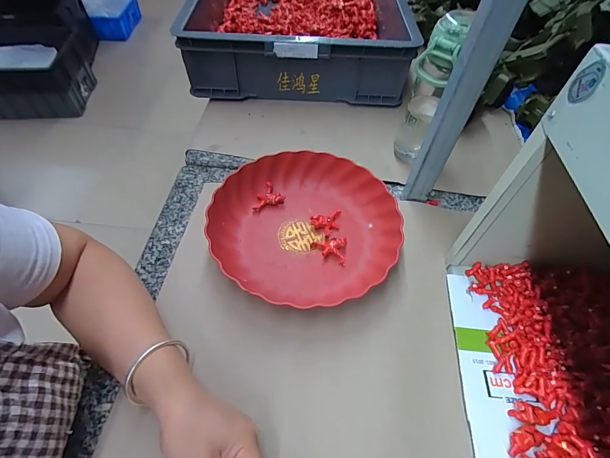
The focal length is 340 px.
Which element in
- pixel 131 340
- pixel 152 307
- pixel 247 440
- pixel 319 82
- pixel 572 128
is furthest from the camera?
pixel 319 82

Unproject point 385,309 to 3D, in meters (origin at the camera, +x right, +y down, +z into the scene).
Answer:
(0.096, 0.096, 0.401)

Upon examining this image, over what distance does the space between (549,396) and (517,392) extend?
1.15 inches

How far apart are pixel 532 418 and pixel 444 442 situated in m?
0.09

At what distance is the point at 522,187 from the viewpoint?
31.9cm

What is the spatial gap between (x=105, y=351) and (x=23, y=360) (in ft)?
0.27

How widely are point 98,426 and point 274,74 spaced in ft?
1.89

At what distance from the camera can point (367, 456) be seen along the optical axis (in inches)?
12.71

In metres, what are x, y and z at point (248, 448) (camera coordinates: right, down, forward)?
(-0.046, 0.177, 0.271)

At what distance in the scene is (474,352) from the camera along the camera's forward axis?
36.6 centimetres

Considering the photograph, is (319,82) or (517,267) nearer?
(517,267)

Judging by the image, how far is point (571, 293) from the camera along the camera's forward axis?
1.267ft

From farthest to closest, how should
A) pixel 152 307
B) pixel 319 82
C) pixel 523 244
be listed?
pixel 319 82, pixel 523 244, pixel 152 307

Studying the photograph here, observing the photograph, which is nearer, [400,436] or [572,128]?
[572,128]

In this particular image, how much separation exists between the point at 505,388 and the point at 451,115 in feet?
0.99

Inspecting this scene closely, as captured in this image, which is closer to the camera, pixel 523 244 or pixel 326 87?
pixel 523 244

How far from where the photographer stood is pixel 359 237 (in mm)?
471

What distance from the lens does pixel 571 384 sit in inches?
13.23

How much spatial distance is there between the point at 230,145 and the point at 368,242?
0.975 ft

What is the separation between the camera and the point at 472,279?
0.42 m

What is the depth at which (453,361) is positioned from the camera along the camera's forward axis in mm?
359

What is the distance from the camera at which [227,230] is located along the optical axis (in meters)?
0.46

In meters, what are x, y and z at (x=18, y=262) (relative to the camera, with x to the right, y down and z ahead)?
(-0.228, 0.027, 0.267)
